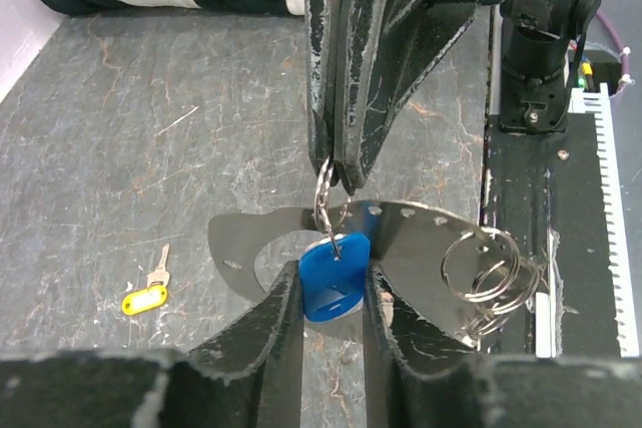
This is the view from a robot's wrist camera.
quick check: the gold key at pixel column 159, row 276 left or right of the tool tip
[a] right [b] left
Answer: [b] left
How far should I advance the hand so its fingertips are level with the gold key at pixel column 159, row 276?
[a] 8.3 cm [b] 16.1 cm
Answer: [b] 16.1 cm
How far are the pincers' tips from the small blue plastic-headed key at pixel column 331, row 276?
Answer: 1.5 cm
